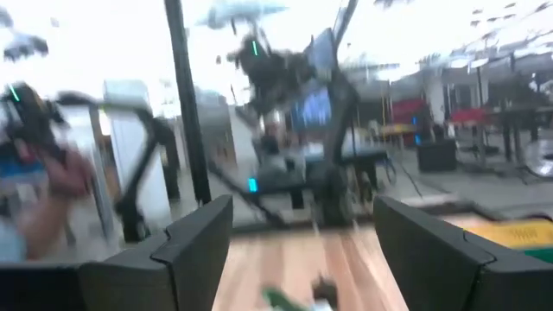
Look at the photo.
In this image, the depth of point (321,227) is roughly 0.78 m.
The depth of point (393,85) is 4.27 m.
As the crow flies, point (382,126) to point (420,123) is 0.55 m.
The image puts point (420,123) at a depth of 4.27 m.
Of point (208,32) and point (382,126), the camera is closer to point (208,32).
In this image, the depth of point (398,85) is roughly 4.26 m.
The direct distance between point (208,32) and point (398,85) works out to 2.86 m.
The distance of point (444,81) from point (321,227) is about 4.25 m.
